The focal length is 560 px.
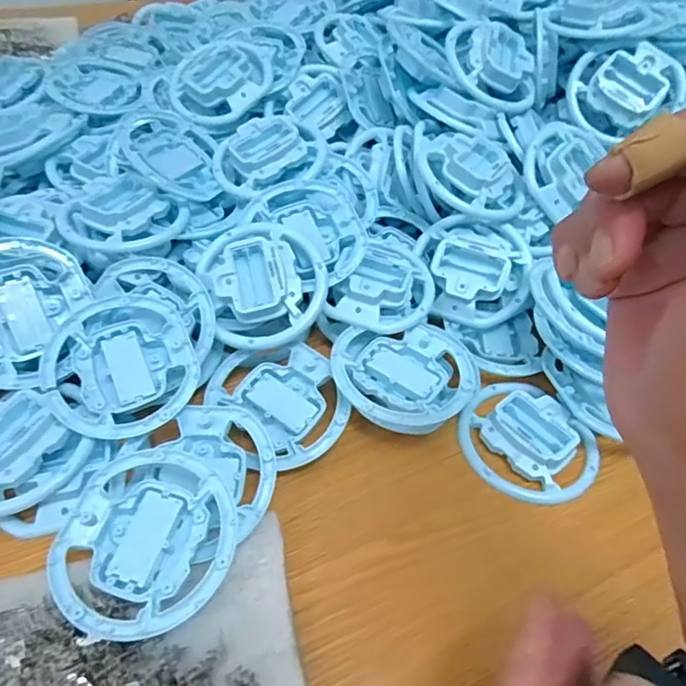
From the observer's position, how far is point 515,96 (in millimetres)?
571

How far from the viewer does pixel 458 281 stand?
48.1 cm

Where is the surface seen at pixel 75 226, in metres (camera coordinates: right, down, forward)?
(-0.224, -0.098, 0.472)

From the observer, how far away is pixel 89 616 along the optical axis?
0.31m

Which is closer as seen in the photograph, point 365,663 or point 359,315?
point 365,663

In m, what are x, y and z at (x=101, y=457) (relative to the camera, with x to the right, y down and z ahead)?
(-0.163, 0.077, 0.381)

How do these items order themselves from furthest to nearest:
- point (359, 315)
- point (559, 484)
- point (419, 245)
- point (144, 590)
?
1. point (419, 245)
2. point (359, 315)
3. point (559, 484)
4. point (144, 590)

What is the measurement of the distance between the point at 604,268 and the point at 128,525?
30.0 centimetres

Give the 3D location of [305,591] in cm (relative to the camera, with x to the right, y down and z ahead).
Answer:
(-2.3, 15.2, 34.5)

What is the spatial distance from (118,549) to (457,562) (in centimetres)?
21.2

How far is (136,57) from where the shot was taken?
67.2 cm

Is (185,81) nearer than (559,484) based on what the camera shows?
No

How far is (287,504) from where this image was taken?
1.258 feet

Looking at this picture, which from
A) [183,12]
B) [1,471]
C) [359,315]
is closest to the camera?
[1,471]

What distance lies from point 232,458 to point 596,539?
246 mm

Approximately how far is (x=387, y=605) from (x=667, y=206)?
0.27 meters

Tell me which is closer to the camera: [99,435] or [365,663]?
[365,663]

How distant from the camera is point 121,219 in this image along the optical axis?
1.486 feet

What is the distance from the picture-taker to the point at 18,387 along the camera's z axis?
1.297 feet

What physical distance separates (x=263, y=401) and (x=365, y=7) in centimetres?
51.2

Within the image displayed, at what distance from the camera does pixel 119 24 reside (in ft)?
2.32

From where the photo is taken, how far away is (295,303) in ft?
1.40

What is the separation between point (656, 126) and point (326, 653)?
30.4 centimetres
